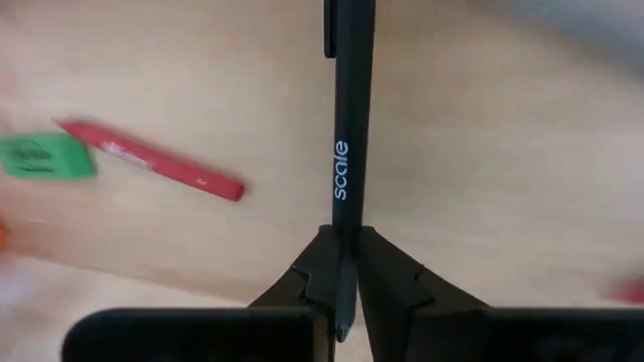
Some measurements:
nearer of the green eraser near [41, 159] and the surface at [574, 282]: the surface at [574, 282]
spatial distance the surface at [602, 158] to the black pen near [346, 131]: 7.6 centimetres
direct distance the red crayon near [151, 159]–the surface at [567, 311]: 14.0 centimetres
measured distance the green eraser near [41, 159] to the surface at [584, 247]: 22.5 centimetres
